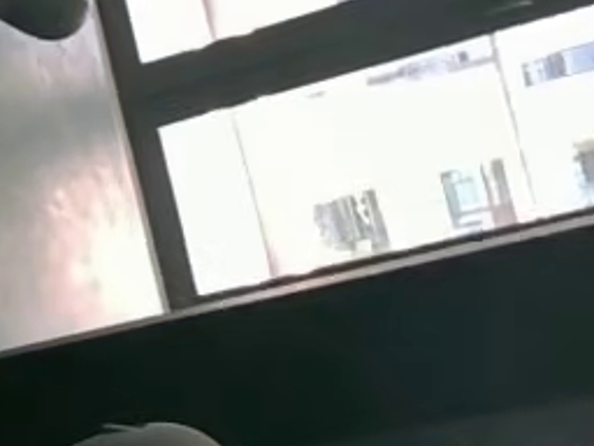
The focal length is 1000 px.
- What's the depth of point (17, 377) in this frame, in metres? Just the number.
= 0.319
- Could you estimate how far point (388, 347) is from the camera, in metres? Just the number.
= 0.290
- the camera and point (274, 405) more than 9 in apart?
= yes
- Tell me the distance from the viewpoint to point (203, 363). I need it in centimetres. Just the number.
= 30.3
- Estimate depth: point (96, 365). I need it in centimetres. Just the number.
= 31.2
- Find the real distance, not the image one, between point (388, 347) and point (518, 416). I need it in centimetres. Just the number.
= 3.9
